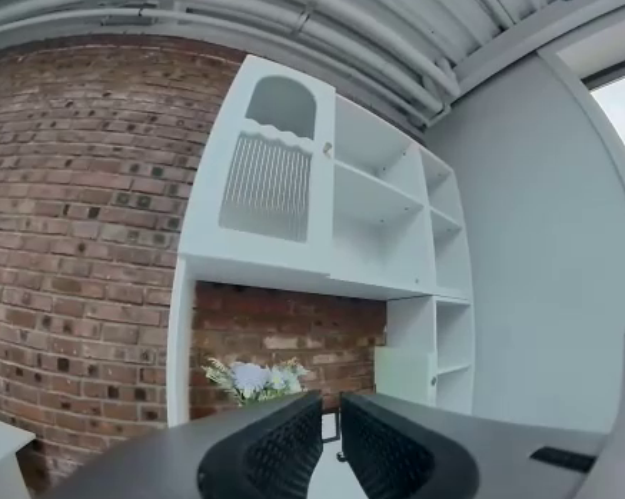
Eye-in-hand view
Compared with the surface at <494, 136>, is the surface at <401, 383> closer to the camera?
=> yes
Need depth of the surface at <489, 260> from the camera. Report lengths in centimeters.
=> about 100.5 centimetres
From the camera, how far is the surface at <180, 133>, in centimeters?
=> about 77.0 centimetres
